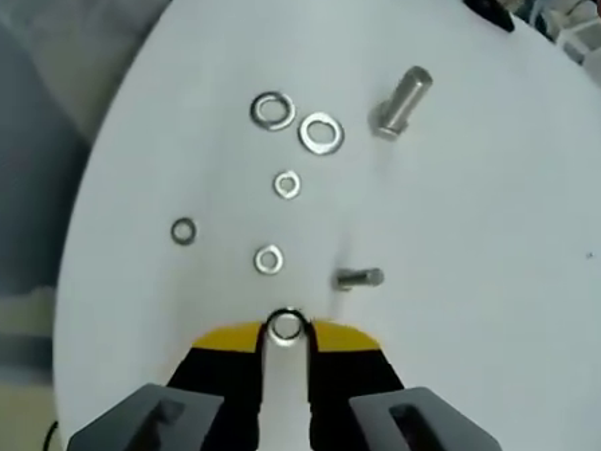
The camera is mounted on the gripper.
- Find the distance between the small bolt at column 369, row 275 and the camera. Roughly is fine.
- About 12 cm.
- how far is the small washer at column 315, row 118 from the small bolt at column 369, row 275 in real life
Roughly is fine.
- About 13 cm.
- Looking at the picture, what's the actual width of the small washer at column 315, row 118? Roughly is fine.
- About 3 cm.
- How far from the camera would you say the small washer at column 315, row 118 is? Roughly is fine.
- About 22 cm.
